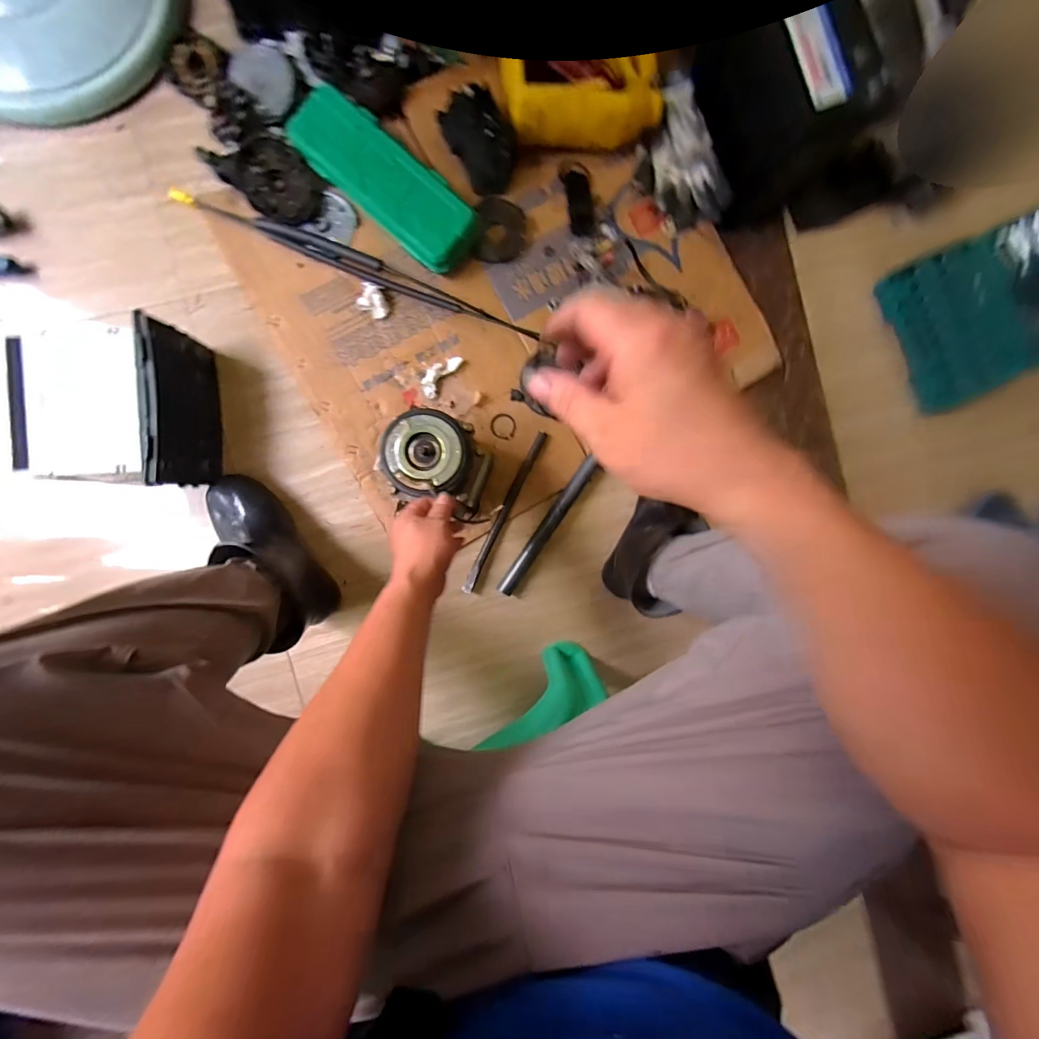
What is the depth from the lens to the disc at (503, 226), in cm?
67.4
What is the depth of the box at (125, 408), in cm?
59.7
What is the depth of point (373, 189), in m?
0.61
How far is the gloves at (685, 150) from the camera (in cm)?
67.5
